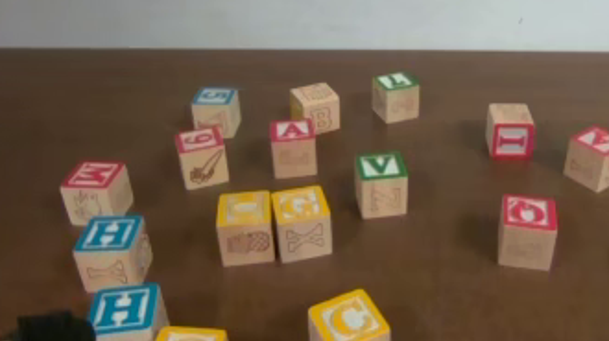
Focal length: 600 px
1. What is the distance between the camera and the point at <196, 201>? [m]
Roughly 0.423m.
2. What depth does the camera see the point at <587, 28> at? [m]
It's roughly 0.582m from the lens.
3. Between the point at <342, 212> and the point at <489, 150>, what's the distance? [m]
Somewhere around 0.129m.
